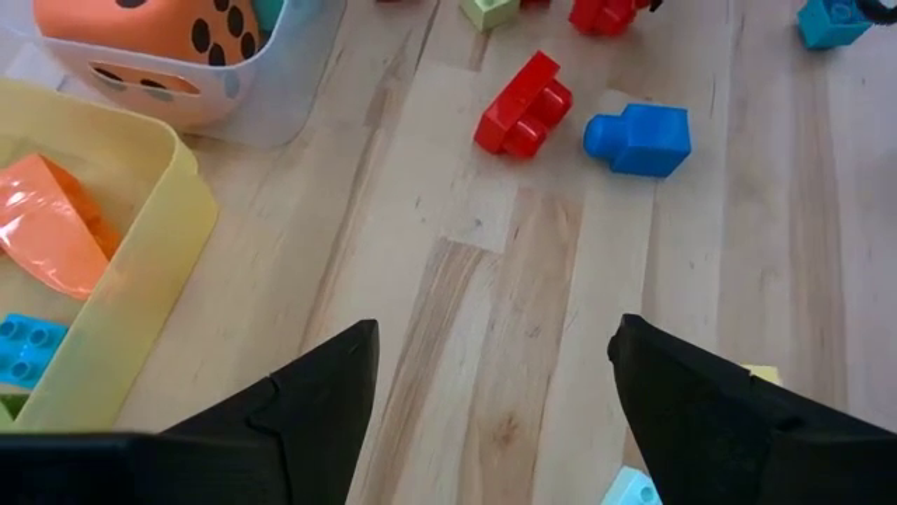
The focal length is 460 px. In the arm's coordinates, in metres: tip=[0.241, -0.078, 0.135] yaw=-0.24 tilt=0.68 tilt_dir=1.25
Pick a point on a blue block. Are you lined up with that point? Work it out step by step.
Blue block: at (638, 140)
Spot straight below the gripper: (455, 377)
Gap right in the image ≈ 0.108 m
Gap up in the image ≈ 0.136 m
Image right, in the arm's axes = (cos(yaw), sin(yaw)) = (cos(-0.24), sin(-0.24)) = (0.971, -0.238)
Image up, in the arm's axes = (-sin(yaw), cos(yaw)) = (0.238, 0.971)
Move = gap right × image right + gap up × image up = 0.108 × (0.971, -0.238) + 0.136 × (0.238, 0.971) = (0.137, 0.106) m
Target = tip + move = (0.241, -0.078) + (0.137, 0.106) = (0.378, 0.028) m
Distance to move = √(0.137² + 0.106²) = 0.173 m
Lined up (within 0.02 m)? 0.173 ≥ 0.02, so no
